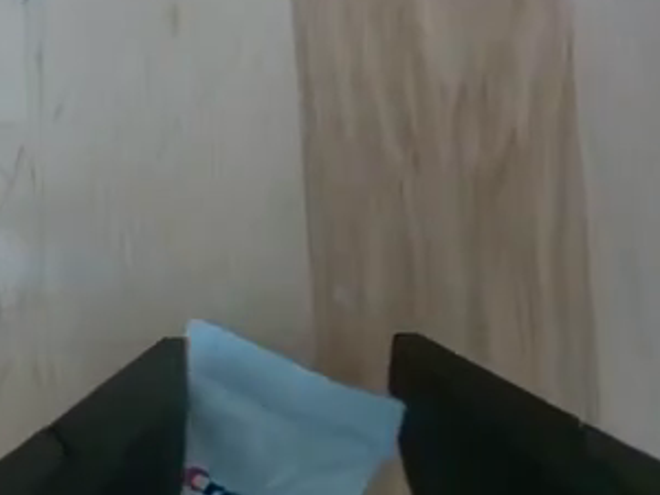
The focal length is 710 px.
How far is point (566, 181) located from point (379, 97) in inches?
1.32

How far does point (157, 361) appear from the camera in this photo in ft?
0.301

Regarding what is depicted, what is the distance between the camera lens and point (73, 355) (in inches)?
4.39

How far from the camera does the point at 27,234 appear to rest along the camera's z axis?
0.110m

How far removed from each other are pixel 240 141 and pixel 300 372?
38mm

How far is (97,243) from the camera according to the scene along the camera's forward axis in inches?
4.39

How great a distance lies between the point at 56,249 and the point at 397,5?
68 mm

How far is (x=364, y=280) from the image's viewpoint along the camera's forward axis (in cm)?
11.8

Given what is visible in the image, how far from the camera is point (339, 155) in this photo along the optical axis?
117 millimetres

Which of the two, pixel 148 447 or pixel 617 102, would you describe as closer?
pixel 148 447

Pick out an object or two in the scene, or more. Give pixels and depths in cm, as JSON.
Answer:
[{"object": "white Crest toothpaste tube", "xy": [267, 465], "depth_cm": 10.2}]

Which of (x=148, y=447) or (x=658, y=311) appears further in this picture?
(x=658, y=311)

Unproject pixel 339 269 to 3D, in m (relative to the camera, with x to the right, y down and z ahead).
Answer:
(0.001, 0.004, 0.117)

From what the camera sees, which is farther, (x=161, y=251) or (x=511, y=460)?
(x=161, y=251)

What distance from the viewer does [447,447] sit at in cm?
8.8

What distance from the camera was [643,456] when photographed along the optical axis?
73mm

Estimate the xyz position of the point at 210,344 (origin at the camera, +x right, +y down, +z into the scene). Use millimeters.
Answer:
(-18, 14, 102)

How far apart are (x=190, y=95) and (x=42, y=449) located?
0.212ft
